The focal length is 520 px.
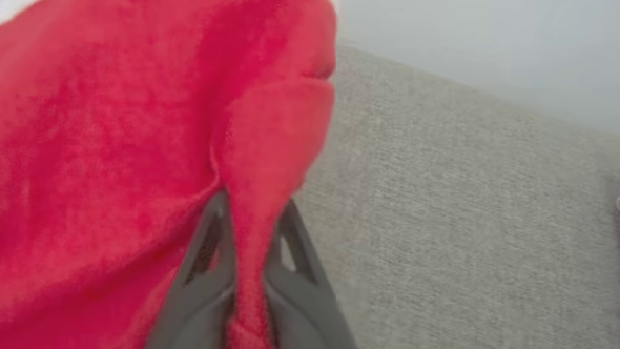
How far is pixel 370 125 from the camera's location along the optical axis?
233 mm

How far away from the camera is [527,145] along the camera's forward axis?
0.835 ft

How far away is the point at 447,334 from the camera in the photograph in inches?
6.63

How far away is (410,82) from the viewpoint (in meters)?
0.270

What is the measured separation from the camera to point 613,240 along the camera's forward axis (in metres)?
0.222

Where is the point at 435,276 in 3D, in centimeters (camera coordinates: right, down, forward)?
(4.4, 3.6, 18.3)

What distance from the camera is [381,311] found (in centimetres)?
16.7

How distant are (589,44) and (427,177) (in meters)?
0.266

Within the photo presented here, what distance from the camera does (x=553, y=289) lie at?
19.3cm

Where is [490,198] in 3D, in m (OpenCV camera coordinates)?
(0.074, 0.010, 0.219)

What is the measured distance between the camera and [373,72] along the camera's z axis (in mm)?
268

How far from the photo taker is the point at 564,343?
17.8cm

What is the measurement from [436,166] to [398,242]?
0.165 ft

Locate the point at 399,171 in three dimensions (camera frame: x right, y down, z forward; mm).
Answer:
(37, -1, 215)
